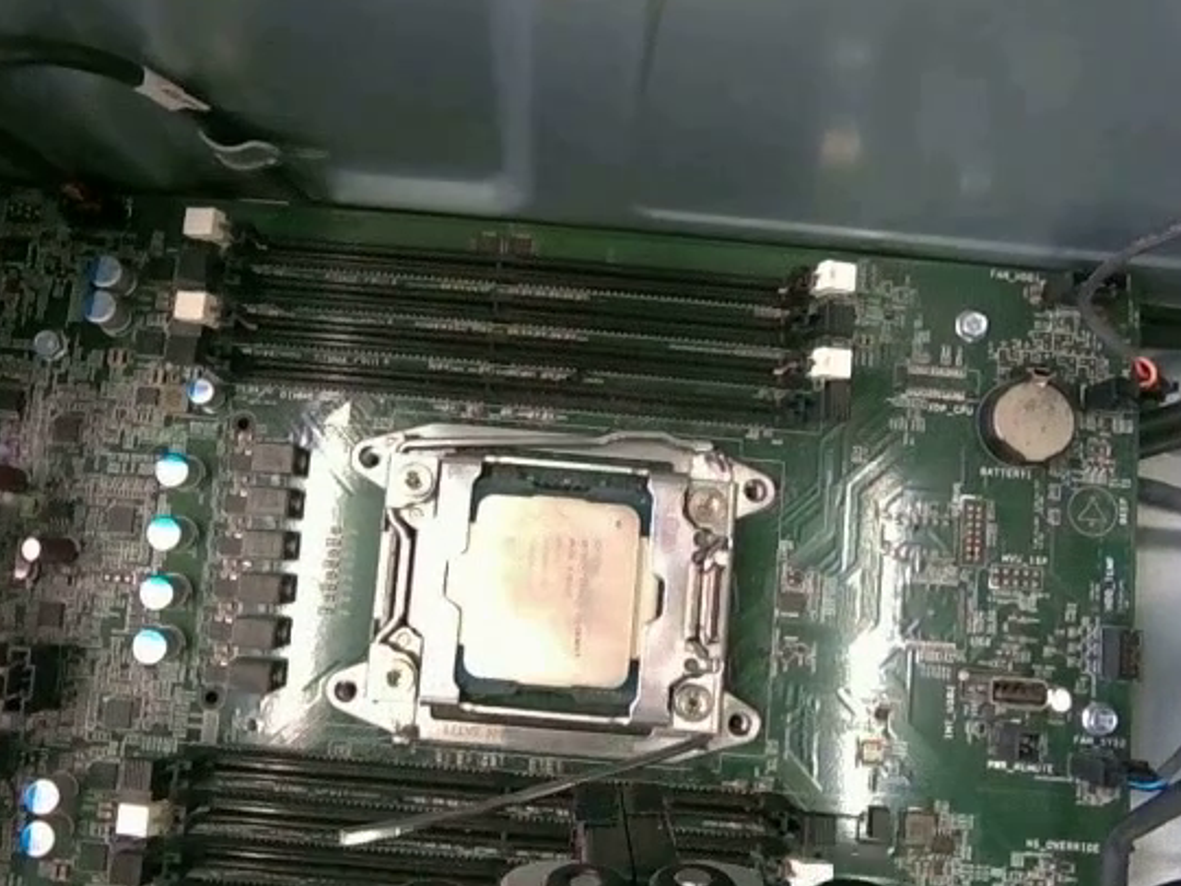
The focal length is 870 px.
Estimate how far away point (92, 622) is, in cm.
20.6
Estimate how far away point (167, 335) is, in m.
0.214
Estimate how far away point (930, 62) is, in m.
0.144
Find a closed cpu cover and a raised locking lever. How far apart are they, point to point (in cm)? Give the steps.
Closed cpu cover: at (703, 596), depth ≈ 20.3 cm
Raised locking lever: at (453, 814), depth ≈ 20.2 cm
Difference in the image plane ≈ 7.7 cm
Depth difference = 20.3 − 20.2 = 0.1 cm
Distance = √(difference in the image plane² + depth difference²) = √(7.7² + 0.1²) = 7.7 cm
